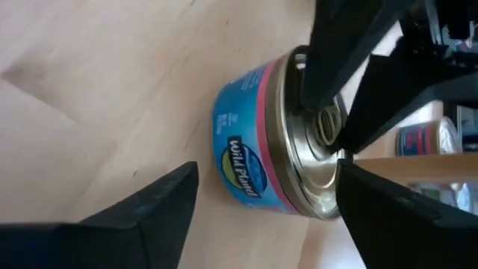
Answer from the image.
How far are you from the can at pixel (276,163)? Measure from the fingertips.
Roughly 0.009 metres.
